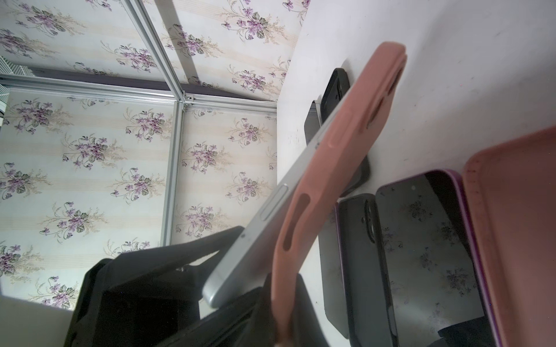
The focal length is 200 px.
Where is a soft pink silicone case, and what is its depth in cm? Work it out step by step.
Location: (362, 116)
Edges: (272, 309), (391, 42)
Apparent size = sqrt((391 - 272)^2 + (309 - 42)^2) = 292 px
Physical size: about 11.6 cm
Distance = focal length * physical size / apparent size = 200 * 11.6 / 292 = 7.9 cm
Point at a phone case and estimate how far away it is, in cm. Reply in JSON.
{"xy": [508, 174], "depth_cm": 9.3}
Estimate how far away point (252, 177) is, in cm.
79.6
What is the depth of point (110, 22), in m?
0.551
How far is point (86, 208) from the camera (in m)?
0.664
